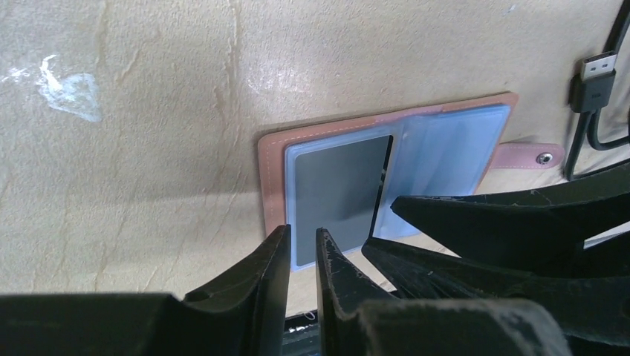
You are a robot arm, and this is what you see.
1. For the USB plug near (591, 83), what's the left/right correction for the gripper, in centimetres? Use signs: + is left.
-18.0
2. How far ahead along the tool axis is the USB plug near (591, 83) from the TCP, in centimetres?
9.7
